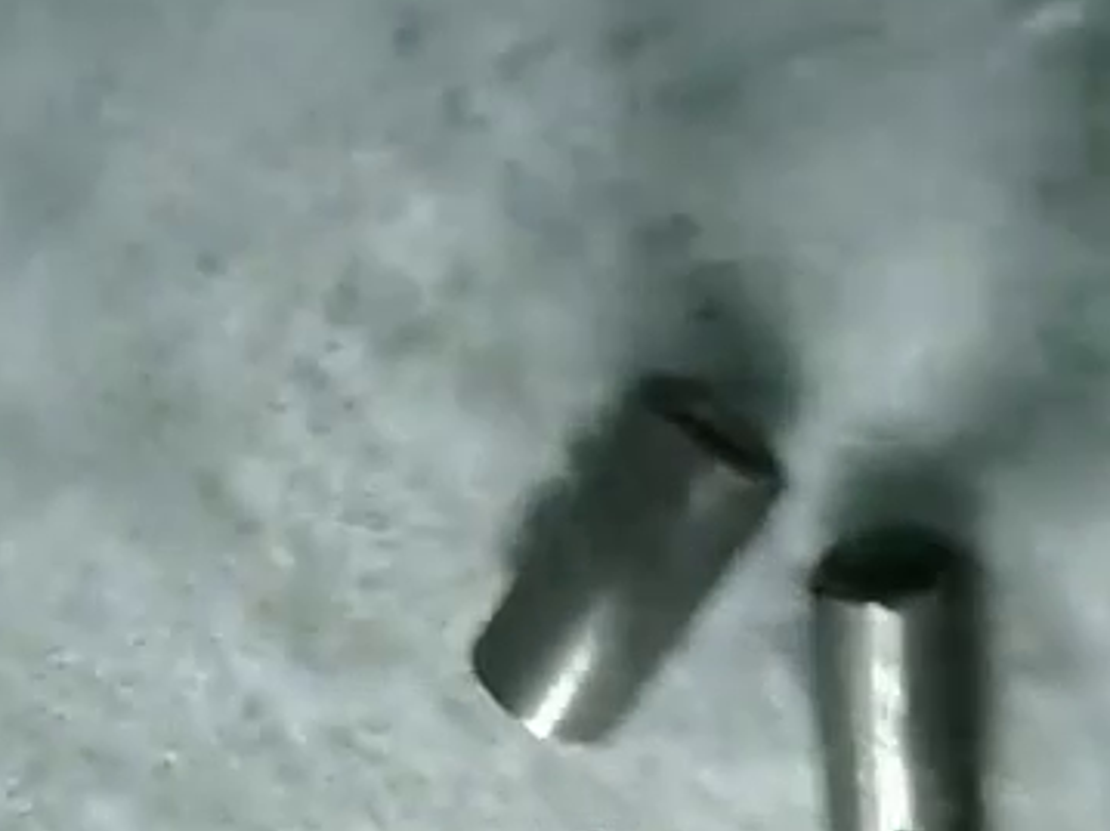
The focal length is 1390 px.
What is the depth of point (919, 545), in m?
0.147
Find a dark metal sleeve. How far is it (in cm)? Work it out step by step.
Location: (672, 495)
Edges: (520, 722), (727, 411)
Size in pixels = √((727 - 520)² + (722 - 411)²) = 374 px
Physical size ≈ 3.8 cm
Depth = focal length · physical size / size in pixels = 1390 · 3.8 / 374 = 14.1 cm
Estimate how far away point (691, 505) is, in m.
0.130
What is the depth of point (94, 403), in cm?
14.2
